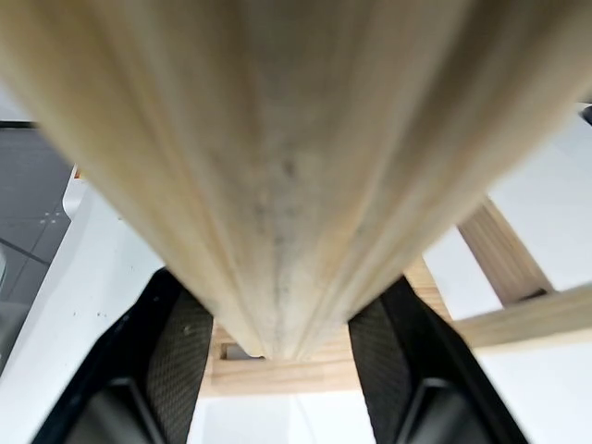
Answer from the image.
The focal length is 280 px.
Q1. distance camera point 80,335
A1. About 233 mm from the camera.

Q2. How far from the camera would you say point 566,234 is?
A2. It's roughly 377 mm from the lens.

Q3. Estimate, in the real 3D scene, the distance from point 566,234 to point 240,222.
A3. 500 mm

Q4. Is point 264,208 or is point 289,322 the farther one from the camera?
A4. Point 289,322 is farther.

